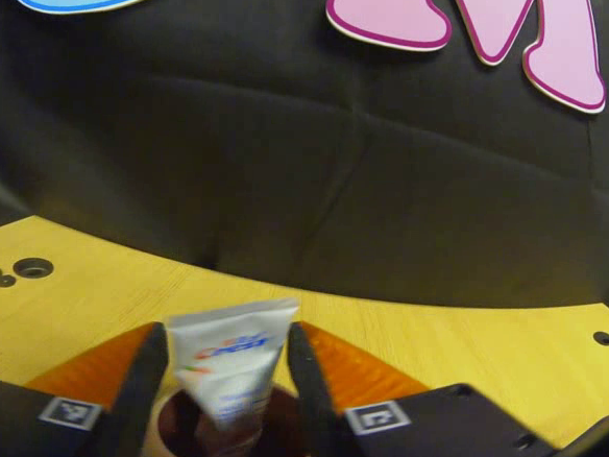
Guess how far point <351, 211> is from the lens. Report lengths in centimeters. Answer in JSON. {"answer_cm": 34}
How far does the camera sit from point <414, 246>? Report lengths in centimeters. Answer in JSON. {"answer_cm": 36}
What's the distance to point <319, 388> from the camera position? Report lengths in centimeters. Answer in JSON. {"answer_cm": 10}
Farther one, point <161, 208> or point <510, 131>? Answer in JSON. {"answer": "point <161, 208>"}
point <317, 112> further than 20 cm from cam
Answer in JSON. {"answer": true}
